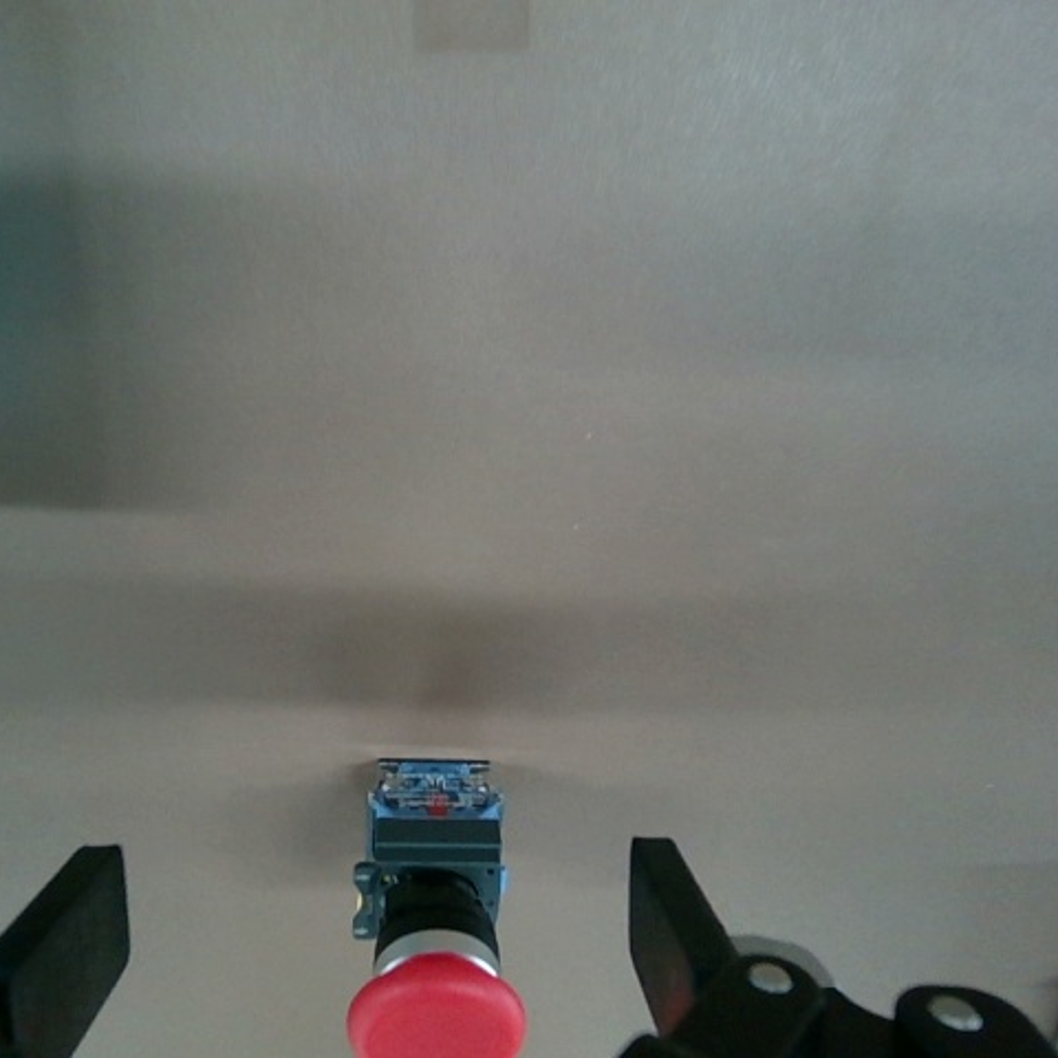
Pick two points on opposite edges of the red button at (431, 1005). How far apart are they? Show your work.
Actual span: about 3.7 cm
Edges: (351, 1005), (523, 1005)
Span in pixels = 523 - 351 = 172 px
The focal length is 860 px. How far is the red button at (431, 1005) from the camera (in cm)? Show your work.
Distance from the camera = focal length * actual span / span in pixels = 860 * 3.7 / 172 = 18.5 cm
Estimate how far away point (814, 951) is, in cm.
28.3
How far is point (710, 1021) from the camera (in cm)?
9.6
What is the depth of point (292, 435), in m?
0.20
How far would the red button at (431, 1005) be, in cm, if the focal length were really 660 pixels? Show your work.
Distance from the camera = focal length * actual span / span in pixels = 660 * 3.7 / 172 = 14.2 cm
